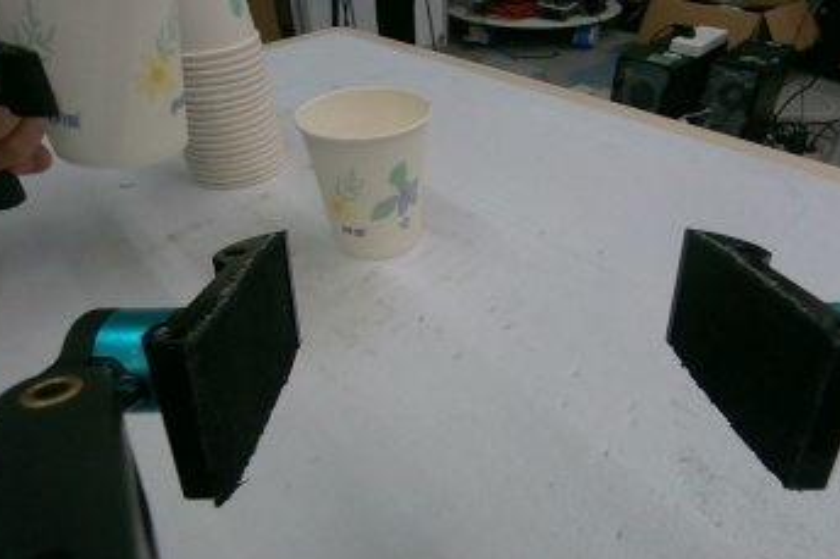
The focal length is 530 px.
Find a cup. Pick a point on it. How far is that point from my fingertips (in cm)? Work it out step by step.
Where the fingertips would meet: pixel (483, 323), depth: about 11.2 cm
Cup: pixel (360, 123), depth: about 31.6 cm
Forward = object depth - fingertip depth = 31.6 - 11.2 = 20.4 cm
Right of the fingertips: about -5.7 cm
Down from the fingertips: about -10.7 cm
Straight-line distance = sqrt(forward^2 + right^2 + down^2) = sqrt(20.4^2 + (-5.7)^2 + (-10.7)^2) = 23.7 cm
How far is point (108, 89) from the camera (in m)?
0.20
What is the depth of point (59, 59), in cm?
18.8
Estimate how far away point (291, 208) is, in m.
0.36
